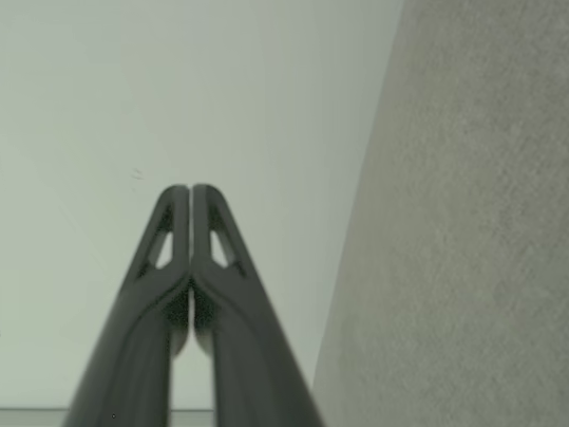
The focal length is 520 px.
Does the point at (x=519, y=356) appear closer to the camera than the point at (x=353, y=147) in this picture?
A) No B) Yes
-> B
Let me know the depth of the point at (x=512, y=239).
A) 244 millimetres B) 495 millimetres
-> A
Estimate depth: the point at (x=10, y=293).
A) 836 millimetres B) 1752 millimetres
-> A
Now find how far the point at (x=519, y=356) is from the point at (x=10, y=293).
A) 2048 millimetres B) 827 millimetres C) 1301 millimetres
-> B
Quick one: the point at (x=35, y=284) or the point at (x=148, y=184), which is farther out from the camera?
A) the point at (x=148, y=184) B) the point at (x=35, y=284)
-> B
